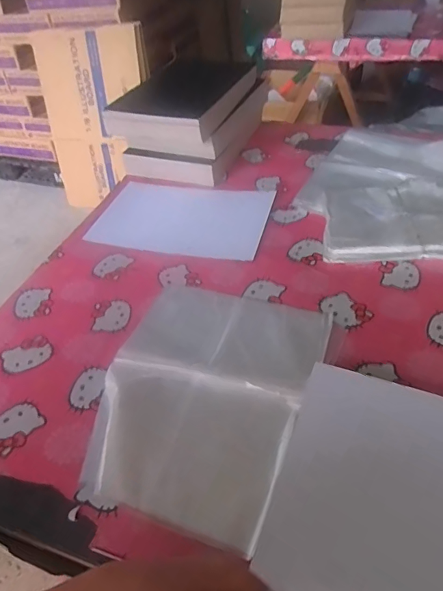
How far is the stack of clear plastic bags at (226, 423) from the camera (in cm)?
67.7
